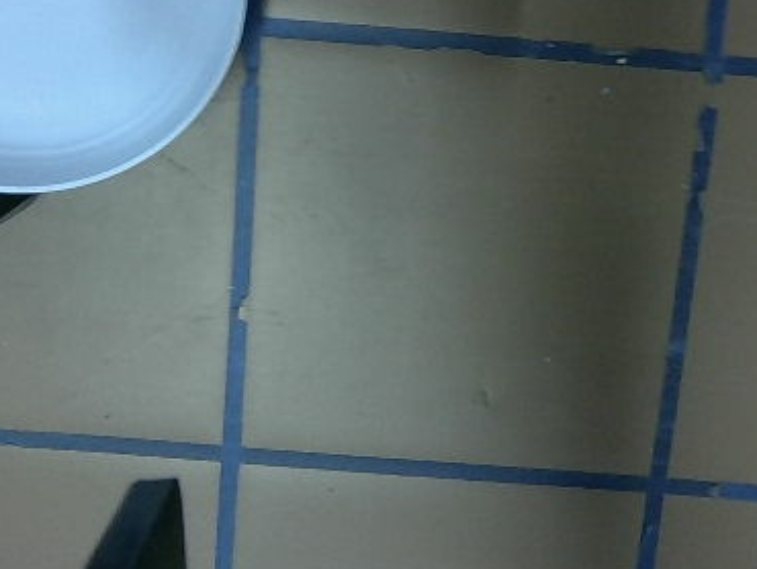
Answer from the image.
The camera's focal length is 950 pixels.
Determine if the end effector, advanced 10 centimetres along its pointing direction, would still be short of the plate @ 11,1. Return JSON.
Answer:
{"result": true}
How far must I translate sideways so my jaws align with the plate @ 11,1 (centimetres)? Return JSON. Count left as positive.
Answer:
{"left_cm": 20.1}
